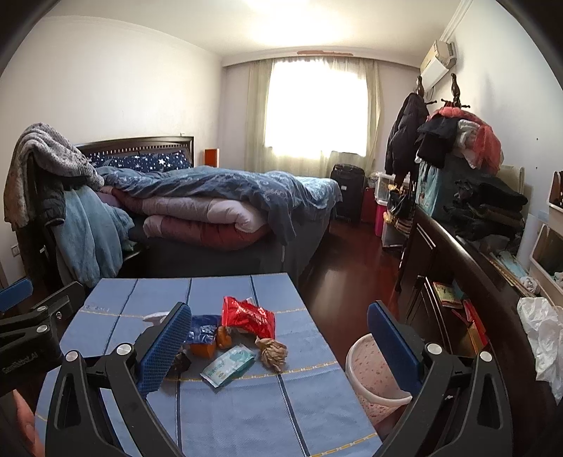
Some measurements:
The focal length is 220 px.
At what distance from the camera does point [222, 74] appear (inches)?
115 in.
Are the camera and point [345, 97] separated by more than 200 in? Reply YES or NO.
NO.
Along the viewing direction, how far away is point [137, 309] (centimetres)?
41 cm.
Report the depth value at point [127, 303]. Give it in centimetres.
42 cm.
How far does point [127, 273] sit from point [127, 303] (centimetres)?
45 cm.
